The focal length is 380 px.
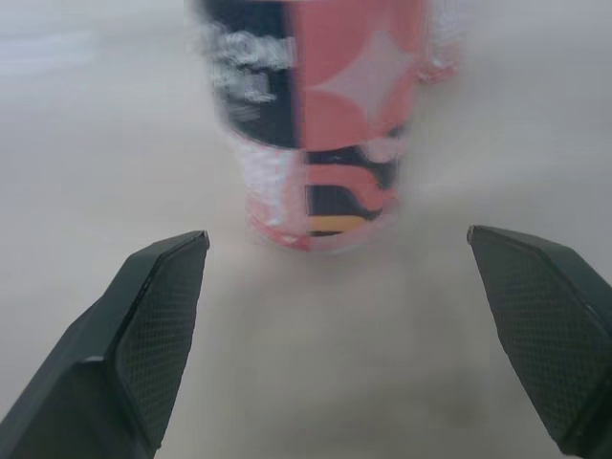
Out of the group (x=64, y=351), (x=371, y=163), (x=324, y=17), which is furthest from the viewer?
(x=371, y=163)

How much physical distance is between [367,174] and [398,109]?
2.2cm

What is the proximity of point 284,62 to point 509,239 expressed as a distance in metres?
0.067

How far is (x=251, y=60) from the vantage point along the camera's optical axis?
0.302ft

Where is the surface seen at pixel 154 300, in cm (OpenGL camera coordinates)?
(-2.7, -1.3, -6.7)

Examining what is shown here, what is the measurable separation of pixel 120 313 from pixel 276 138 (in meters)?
0.064

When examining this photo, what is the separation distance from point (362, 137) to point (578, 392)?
76mm

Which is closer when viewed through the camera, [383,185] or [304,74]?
[304,74]

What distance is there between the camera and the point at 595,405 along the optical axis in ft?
0.198

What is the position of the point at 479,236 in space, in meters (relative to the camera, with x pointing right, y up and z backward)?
(0.046, -0.002, -0.101)

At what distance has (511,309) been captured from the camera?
8.3 centimetres

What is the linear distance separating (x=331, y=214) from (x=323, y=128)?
0.034 metres

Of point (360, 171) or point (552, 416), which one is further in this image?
point (360, 171)

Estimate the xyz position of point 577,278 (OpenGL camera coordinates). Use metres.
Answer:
(0.047, -0.009, -0.065)

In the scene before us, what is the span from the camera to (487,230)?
9.6 centimetres

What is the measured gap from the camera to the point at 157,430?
0.068 meters

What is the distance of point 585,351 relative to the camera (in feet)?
0.199

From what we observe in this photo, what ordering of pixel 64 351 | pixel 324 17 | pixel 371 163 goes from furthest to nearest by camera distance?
pixel 371 163 > pixel 324 17 > pixel 64 351

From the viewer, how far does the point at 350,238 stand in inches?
5.44

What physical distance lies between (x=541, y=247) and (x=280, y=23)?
73 millimetres

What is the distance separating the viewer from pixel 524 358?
78 mm

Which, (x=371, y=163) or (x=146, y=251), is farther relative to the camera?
(x=371, y=163)

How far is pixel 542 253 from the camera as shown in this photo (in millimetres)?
73
